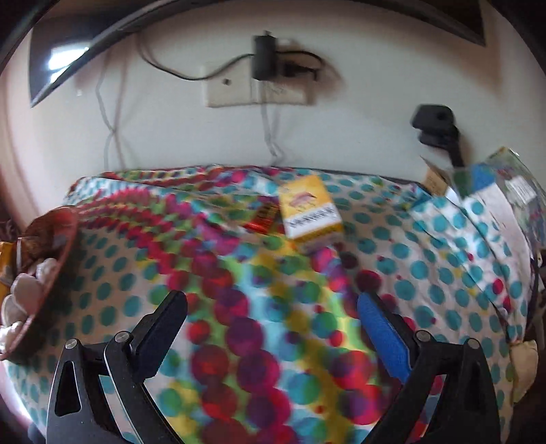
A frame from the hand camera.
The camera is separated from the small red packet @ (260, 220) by 9.0 in.
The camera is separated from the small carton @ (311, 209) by 8.0 in.
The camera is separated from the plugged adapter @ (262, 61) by 8.3 in.
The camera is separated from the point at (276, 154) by 14.2 in.
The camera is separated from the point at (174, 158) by 15.0 in.
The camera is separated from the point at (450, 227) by 8.1 in.
